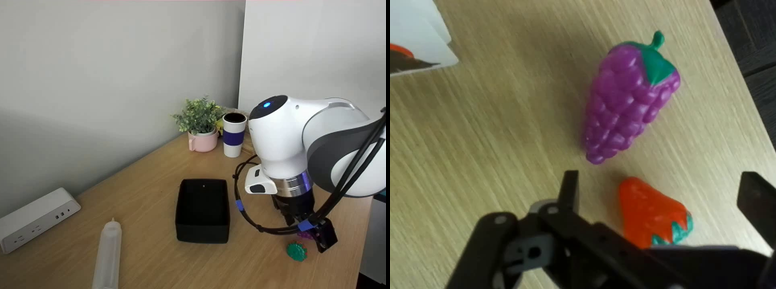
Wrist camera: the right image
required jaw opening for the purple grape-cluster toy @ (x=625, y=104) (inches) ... 1.6
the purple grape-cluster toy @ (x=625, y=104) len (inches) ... 2.7
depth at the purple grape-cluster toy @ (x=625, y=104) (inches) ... 6.5
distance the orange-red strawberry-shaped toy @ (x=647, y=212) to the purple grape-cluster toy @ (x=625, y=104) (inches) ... 2.6
